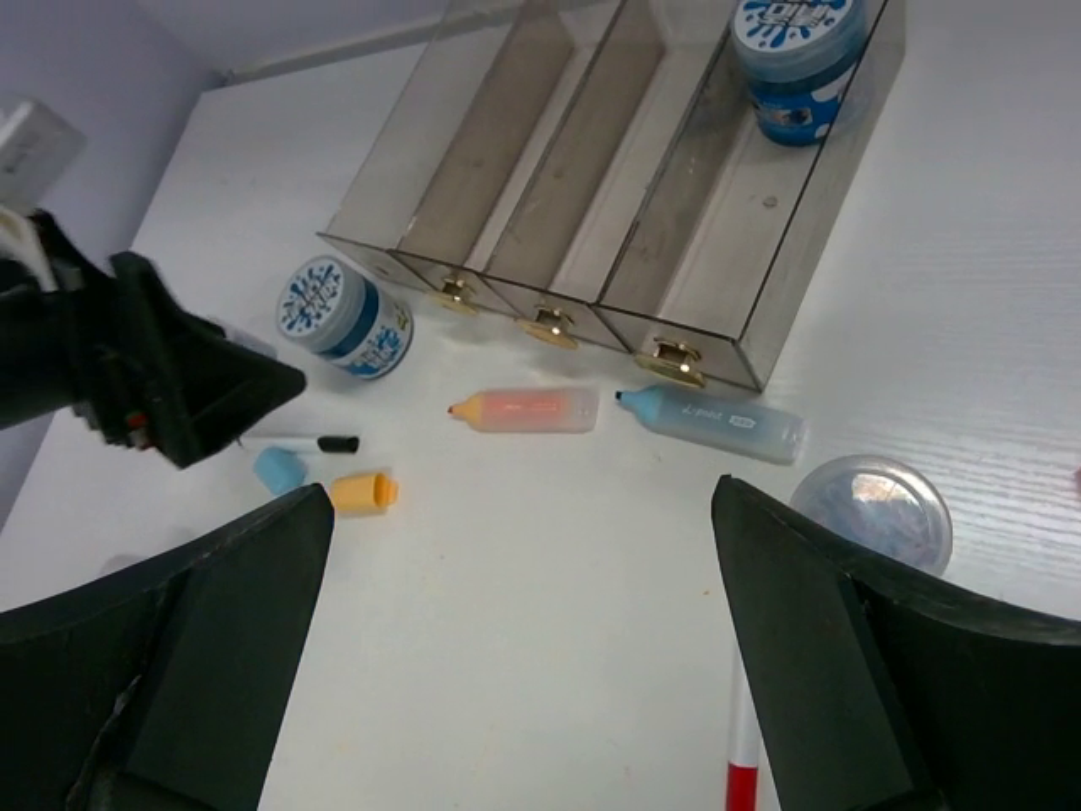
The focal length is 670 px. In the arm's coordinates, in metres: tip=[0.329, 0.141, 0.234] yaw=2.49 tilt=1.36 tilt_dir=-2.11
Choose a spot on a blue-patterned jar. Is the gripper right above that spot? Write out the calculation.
Blue-patterned jar: pixel (798, 49)
Going straight down, the gripper lands at: (743, 622)
Offset right in the image ≈ 0.084 m
Offset up in the image ≈ 0.250 m
Image right, in the arm's axes = (cos(yaw), sin(yaw)) = (cos(2.49), sin(2.49)) = (-0.795, 0.606)
Image up, in the arm's axes = (-sin(yaw), cos(yaw)) = (-0.606, -0.795)
Move = offset right × image right + offset up × image up = 0.084 × (-0.795, 0.606) + 0.250 × (-0.606, -0.795) = (-0.218, -0.148) m
Target = tip + move = (0.329, 0.141) + (-0.218, -0.148) = (0.111, -0.007) m
Length of the move = √((-0.218)² + (-0.148)²) = 0.263 m
Lined up (within 0.02 m)? 0.263 ≥ 0.02, so no
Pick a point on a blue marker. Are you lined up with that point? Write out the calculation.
Blue marker: pixel (749, 429)
Going straight down, the gripper lands at: (743, 622)
Offset right in the image ≈ 0.020 m
Offset up in the image ≈ 0.089 m
Image right, in the arm's axes = (cos(yaw), sin(yaw)) = (cos(2.49), sin(2.49)) = (-0.795, 0.606)
Image up, in the arm's axes = (-sin(yaw), cos(yaw)) = (-0.606, -0.795)
Move = offset right × image right + offset up × image up = 0.020 × (-0.795, 0.606) + 0.089 × (-0.606, -0.795) = (-0.070, -0.059) m
Target = tip + move = (0.329, 0.141) + (-0.070, -0.059) = (0.259, 0.082) m
Length of the move = √((-0.070)² + (-0.059)²) = 0.092 m
Lined up (within 0.02 m)? 0.092 ≥ 0.02, so no
